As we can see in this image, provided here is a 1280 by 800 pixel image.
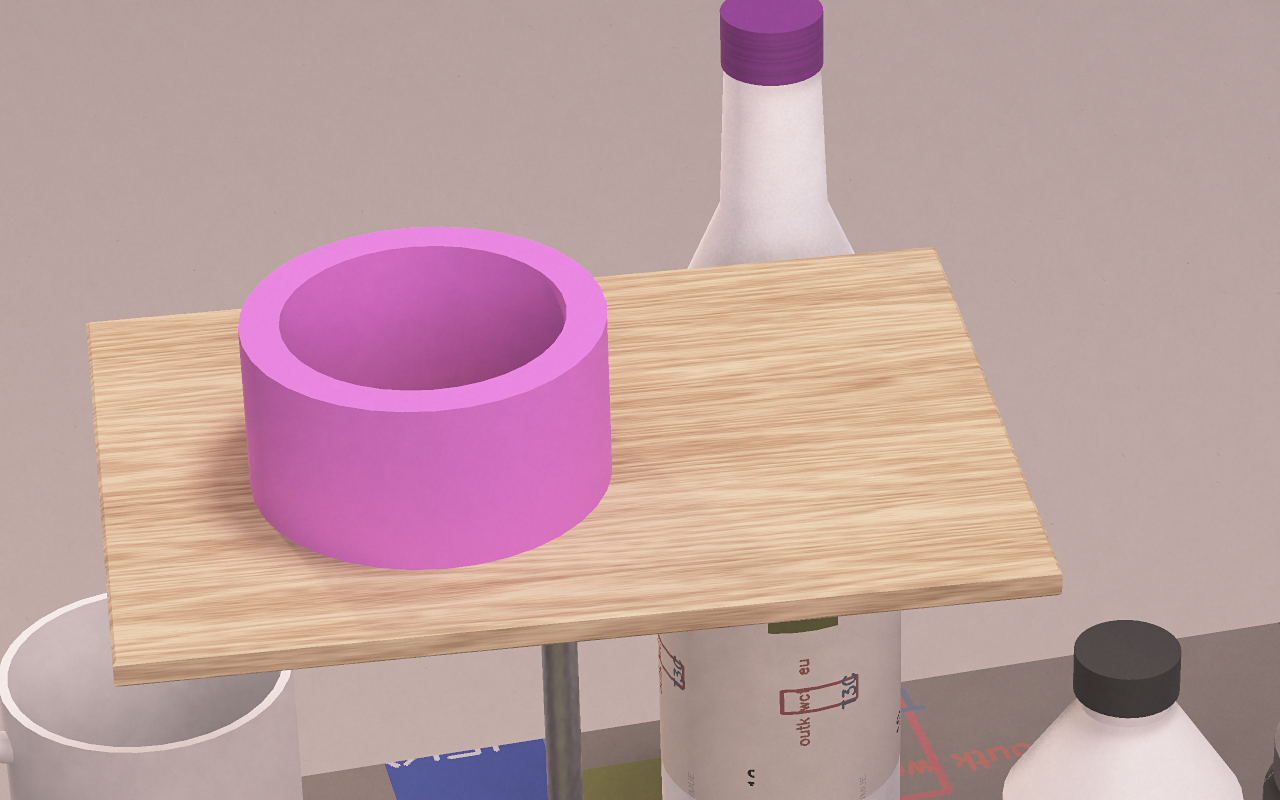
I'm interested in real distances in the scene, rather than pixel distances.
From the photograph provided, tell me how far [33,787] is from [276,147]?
252.8 cm

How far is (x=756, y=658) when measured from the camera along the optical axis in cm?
146.9

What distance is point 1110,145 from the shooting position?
155.50 inches

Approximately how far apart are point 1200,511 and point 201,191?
3.011 ft

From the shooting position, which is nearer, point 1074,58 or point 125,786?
point 125,786

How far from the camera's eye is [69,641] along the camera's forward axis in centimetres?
152.8

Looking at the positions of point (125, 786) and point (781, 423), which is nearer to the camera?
point (781, 423)

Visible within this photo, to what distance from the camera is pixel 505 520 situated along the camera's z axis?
1252 mm

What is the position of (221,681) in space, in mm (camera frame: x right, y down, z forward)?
(-134, 90, 1543)

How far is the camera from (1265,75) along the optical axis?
404.9 centimetres

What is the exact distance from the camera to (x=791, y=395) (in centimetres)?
132.5

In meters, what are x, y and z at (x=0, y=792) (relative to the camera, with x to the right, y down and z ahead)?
(-0.425, 0.261, 3.210)

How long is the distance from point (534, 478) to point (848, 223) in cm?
260.9

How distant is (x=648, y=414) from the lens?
1318 mm

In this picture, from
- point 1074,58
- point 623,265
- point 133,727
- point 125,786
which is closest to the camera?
point 125,786

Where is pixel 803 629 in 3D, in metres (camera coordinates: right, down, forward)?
(0.050, 0.070, 1.464)

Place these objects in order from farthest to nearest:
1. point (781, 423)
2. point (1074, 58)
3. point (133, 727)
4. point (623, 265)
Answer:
point (1074, 58) → point (623, 265) → point (133, 727) → point (781, 423)

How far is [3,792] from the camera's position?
321.0 centimetres

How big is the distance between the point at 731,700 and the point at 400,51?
8.810 feet

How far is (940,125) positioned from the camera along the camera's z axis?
3.987 metres

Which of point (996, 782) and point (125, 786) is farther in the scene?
point (996, 782)

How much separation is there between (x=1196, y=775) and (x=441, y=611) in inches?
9.64

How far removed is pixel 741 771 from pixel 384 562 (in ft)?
0.879
